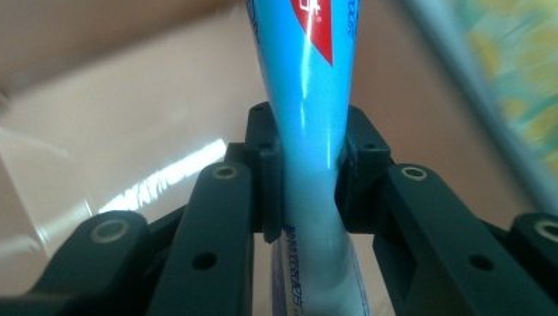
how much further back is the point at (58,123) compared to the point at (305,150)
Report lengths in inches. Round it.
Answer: 3 inches
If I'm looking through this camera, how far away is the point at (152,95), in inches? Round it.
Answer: 7 inches
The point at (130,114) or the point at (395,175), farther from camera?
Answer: the point at (130,114)
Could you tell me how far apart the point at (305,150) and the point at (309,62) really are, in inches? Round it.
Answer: 1 inch
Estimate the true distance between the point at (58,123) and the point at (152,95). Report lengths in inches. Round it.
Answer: 2 inches
